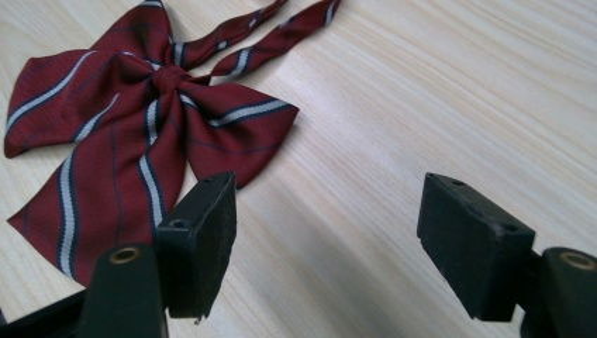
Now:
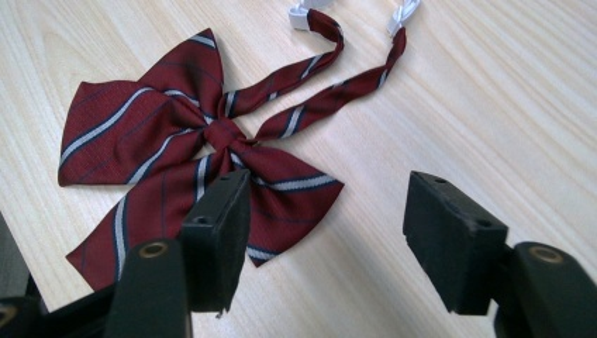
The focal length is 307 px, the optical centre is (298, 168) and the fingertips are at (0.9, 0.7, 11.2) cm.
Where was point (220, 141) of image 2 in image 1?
[169, 84]
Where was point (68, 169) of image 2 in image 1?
[13, 134]
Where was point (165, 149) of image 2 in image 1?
[114, 104]
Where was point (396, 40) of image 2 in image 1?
out of view
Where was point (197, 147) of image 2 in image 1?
[148, 97]
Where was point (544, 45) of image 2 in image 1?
out of view
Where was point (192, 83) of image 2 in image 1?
[140, 42]
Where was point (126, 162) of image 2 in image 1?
[73, 120]
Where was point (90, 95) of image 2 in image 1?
[38, 66]
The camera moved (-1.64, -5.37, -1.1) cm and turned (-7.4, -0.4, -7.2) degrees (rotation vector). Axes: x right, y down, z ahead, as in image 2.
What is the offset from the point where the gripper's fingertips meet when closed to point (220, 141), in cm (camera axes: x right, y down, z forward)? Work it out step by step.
Match in image 1: (169, 84)
Lens distortion: small
Without the rotation = (169, 84) rotated by (7.4, 0.4, 7.2) degrees = (180, 24)
Parallax in y = 24 - 141 = -117 px
Pixels from centre = 24 - 168 = -144 px
Depth = (focal length * move down - pixels from centre * move ahead) / parallax = (307 * (-5.37) - (-144) * (-1.1)) / (-117) = (-1648.59 - 158.4) / (-117) = -1806.99 / (-117) = 15.4 cm
Right of the camera = (x - centre x) * depth / focal length = (220 - 298) * 15.4 / 307 = -3.9 cm
Down from the camera = (y - centre y) * depth / focal length = (141 - 168) * 15.4 / 307 = -1.4 cm
Offset = (right, down, depth) - fingertips = (-3.9, -1.4, 15.4) - (0.9, 0.7, 11.2) = (-4.8, -2.1, 4.2) cm
Would closing now pinch that exact spot? no
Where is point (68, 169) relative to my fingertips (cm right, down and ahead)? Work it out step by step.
Match in image 1: (13, 134)
Lens distortion: small
Without the rotation = (13, 134) rotated by (7.4, 0.4, 7.2) degrees = (17, 57)
Parallax in y = 57 - 169 = -112 px
Pixels from centre = 57 - 168 = -111 px
Depth = (focal length * move down - pixels from centre * move ahead) / parallax = (307 * (-5.37) - (-111) * (-1.1)) / (-112) = (-1648.59 - 122.1) / (-112) = -1770.69 / (-112) = 15.8 cm
Right of the camera ≈ -12.0 cm
Down from the camera ≈ 0.1 cm
Offset = (right, down, depth) - fingertips = (-12.0, 0.1, 15.8) - (0.9, 0.7, 11.2) = (-12.9, -0.6, 4.6) cm
Would closing now pinch that exact spot? no
